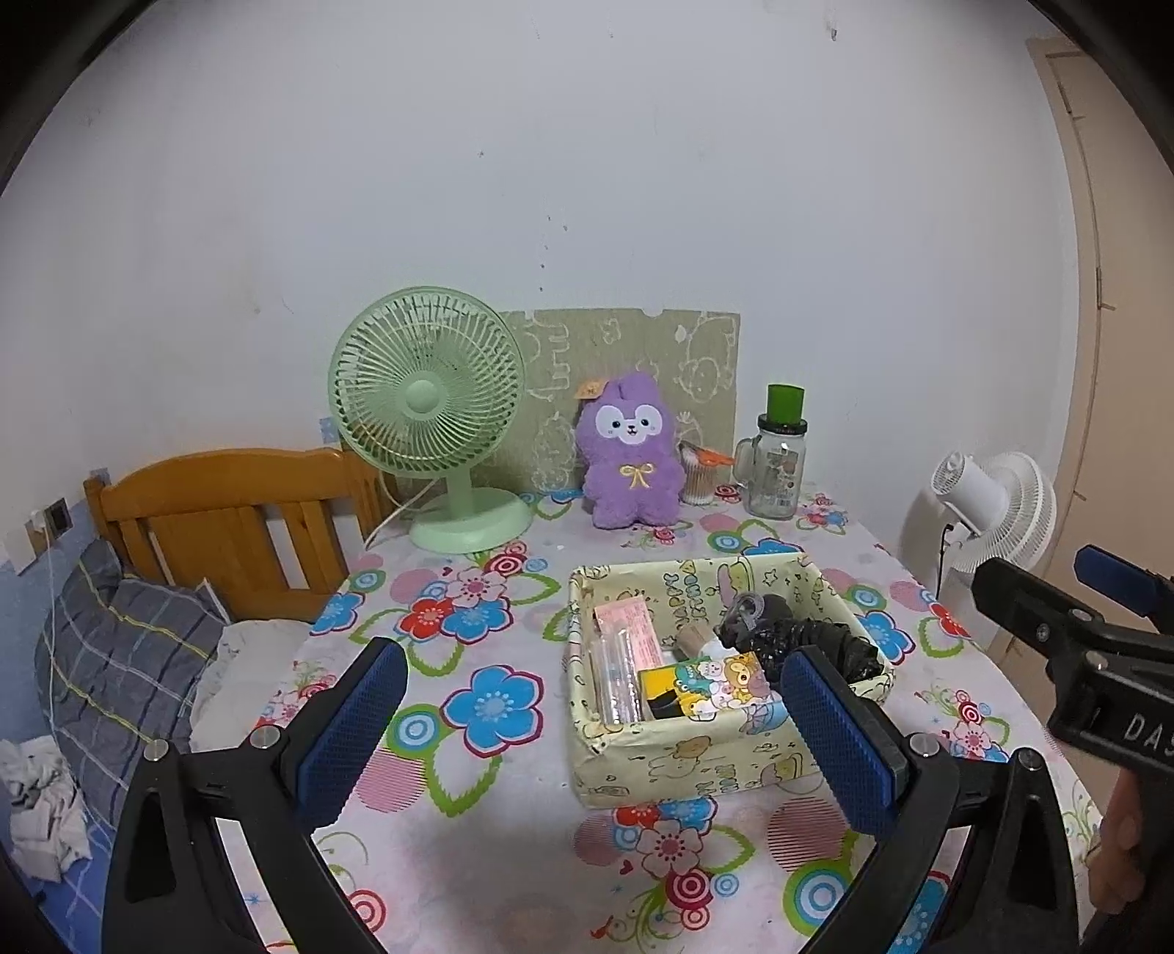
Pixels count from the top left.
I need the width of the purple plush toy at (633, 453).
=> About 130 mm.
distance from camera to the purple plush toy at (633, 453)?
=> About 592 mm.
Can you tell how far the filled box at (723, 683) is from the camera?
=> About 253 mm.
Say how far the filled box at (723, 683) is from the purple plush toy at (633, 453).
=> About 385 mm.
